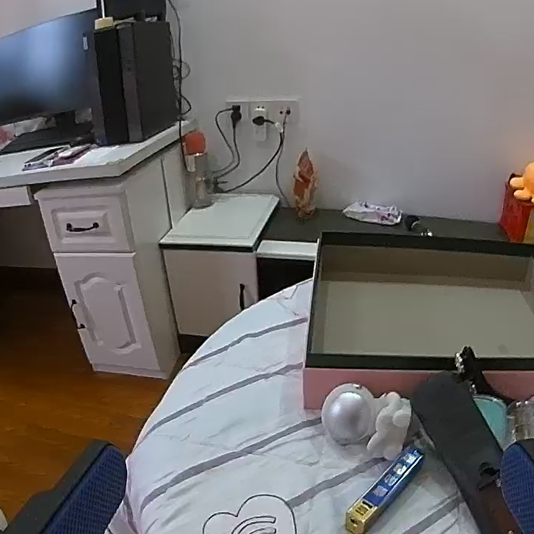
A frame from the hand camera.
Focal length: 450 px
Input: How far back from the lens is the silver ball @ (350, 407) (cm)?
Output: The depth is 34.0 cm.
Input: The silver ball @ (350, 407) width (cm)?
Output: 4.2 cm or so.
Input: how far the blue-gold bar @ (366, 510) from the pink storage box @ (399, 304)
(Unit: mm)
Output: About 281 mm.
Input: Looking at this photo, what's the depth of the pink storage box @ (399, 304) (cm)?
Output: Its depth is about 51.8 cm.
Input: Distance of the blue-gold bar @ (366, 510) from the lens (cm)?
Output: It's roughly 28.6 cm from the lens.
